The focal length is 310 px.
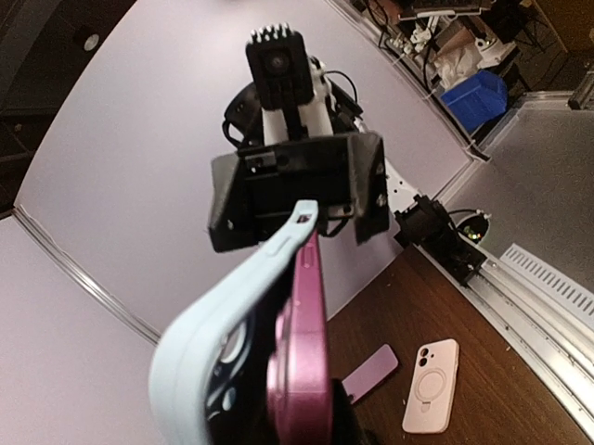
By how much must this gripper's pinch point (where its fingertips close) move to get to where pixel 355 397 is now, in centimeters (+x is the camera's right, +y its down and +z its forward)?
(8.9, 25.0, 42.2)

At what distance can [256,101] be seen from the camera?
0.863 feet

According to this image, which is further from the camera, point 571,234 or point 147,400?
point 147,400

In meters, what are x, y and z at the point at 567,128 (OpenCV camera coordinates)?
(0.567, -0.225, 0.487)

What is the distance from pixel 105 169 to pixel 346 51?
26.91 inches

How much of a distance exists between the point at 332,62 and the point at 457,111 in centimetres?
43.9

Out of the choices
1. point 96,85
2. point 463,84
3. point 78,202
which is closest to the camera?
point 96,85

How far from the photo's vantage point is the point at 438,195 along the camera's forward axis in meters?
0.775

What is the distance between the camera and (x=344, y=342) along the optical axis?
2.220 ft

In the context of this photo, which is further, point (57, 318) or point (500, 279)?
point (57, 318)

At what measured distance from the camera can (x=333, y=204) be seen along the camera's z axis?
0.718 feet

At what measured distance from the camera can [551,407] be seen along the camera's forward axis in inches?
9.62

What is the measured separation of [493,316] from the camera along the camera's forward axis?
0.412m

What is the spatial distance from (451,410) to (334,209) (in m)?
0.350

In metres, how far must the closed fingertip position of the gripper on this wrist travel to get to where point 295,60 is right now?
0.178

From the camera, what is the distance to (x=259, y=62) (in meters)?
0.172

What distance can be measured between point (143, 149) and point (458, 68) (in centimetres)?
131.0

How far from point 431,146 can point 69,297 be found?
109.1cm

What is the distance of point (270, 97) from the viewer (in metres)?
0.198

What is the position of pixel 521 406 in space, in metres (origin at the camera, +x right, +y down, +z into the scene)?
(0.263, 0.213, 0.279)

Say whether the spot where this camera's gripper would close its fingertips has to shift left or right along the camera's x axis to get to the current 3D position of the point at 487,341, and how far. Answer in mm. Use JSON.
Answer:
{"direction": "right", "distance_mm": 268}

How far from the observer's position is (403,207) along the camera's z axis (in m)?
0.538

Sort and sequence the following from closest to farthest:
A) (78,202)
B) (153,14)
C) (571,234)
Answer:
(571,234), (153,14), (78,202)

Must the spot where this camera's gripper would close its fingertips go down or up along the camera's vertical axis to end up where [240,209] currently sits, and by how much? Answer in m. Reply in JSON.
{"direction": "up", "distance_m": 0.067}

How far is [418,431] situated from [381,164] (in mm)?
385

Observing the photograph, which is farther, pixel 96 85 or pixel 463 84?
pixel 463 84

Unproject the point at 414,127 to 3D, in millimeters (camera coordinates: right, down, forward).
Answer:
(270, -261, 717)
